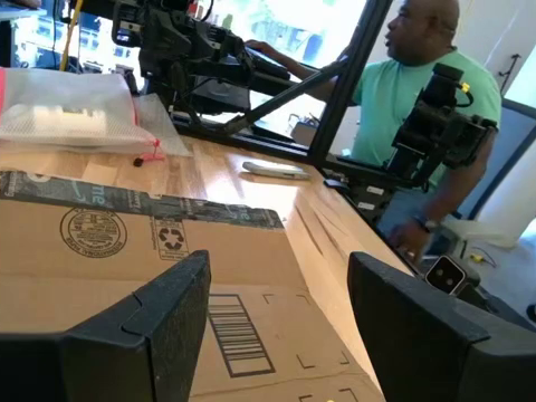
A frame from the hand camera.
If you covered the half of the photo that doesn't show the round seal, which half would stay visible, right or left?
=> left
To slide the round seal to the horizontal centre of the photo, which way should it move, left or right?
=> right
